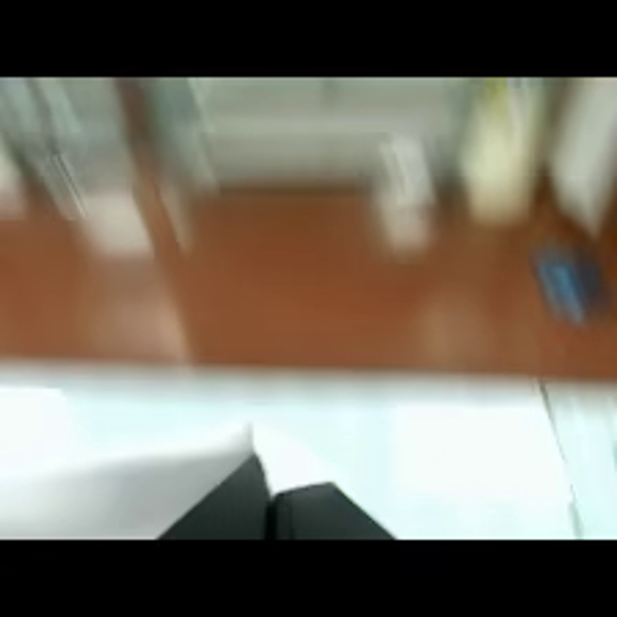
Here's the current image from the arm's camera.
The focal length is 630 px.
viewer distance to the spot at 348,268 - 103.9 centimetres.
viewer distance to the spot at 241,141 - 112.4 centimetres.
viewer distance to the spot at 169,392 - 89.1 centimetres.
viewer distance to the spot at 532,174 - 107.9 centimetres.
viewer distance to the spot at 488,207 - 112.7 centimetres.
